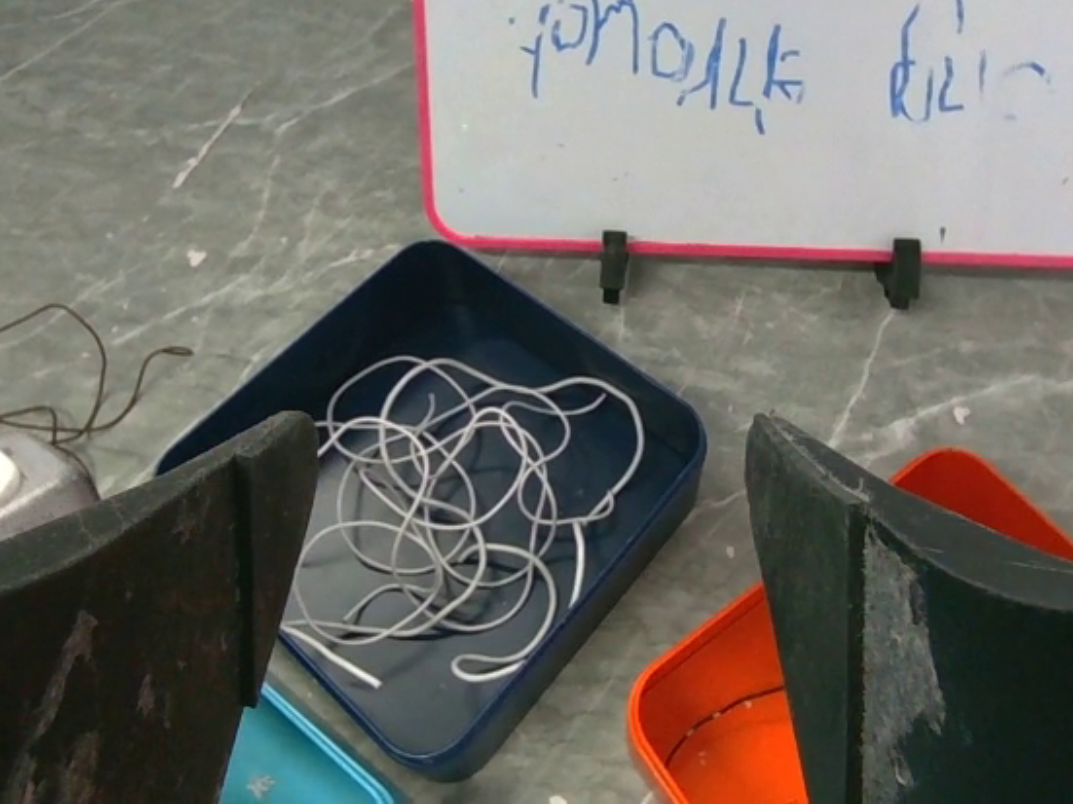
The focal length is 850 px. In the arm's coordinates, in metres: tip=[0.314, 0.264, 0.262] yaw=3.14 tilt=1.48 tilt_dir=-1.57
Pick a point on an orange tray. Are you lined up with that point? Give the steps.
Orange tray: pixel (707, 715)
Where the gripper would land if lowered vertically: (581, 721)
Error right in the image ≈ 0.052 m
Error up in the image ≈ -0.001 m
Image right, in the arm's axes = (cos(yaw), sin(yaw)) = (cos(3.14), sin(3.14)) = (-1.000, 0.002)
Image up, in the arm's axes = (-sin(yaw), cos(yaw)) = (-0.002, -1.000)
Move = error right × image right + error up × image up = 0.052 × (-1.000, 0.002) + (-0.001) × (-0.002, -1.000) = (-0.052, 0.001) m
Goal = tip + move = (0.314, 0.264) + (-0.052, 0.001) = (0.262, 0.265) m
Distance to move = √((-0.052)² + 0.001²) = 0.052 m
Lined up (within 0.02 m)? 0.052 ≥ 0.02, so no
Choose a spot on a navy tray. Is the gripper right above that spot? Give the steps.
Navy tray: pixel (433, 306)
Where the gripper would land if lowered vertically: (581, 721)
Error right in the image ≈ -0.078 m
Error up in the image ≈ 0.212 m
Image right, in the arm's axes = (cos(yaw), sin(yaw)) = (cos(3.14), sin(3.14)) = (-1.000, 0.002)
Image up, in the arm's axes = (-sin(yaw), cos(yaw)) = (-0.002, -1.000)
Move = error right × image right + error up × image up = -0.078 × (-1.000, 0.002) + 0.212 × (-0.002, -1.000) = (0.078, -0.212) m
Goal = tip + move = (0.314, 0.264) + (0.078, -0.212) = (0.392, 0.052) m
Distance to move = √(0.078² + (-0.212)²) = 0.226 m
Lined up (within 0.02 m)? 0.226 ≥ 0.02, so no
